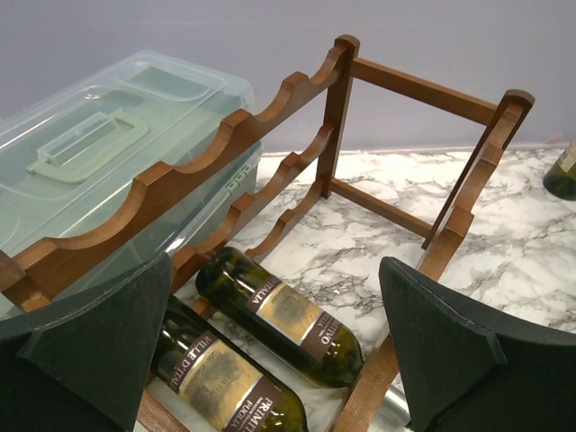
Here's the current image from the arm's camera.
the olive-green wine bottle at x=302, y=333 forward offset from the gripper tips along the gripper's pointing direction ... 6.8 cm.
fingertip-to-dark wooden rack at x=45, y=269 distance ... 15.7 cm.
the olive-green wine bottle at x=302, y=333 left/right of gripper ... Right.
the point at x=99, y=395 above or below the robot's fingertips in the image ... Below.
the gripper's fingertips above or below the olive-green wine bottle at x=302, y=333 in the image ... Above.
